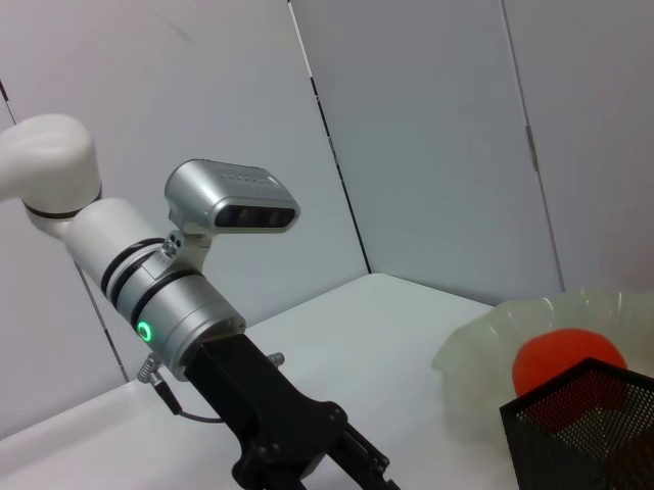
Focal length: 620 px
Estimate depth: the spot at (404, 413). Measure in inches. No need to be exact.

23 in, roughly.

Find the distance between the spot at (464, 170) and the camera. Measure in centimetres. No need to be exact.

The camera is 72 cm from the spot at (464, 170).

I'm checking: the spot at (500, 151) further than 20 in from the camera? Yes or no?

Yes

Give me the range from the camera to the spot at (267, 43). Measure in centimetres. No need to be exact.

About 90 cm.

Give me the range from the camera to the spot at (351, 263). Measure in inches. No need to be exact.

It's 40 in away.

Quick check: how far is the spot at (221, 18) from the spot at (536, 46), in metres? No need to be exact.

approx 0.47 m

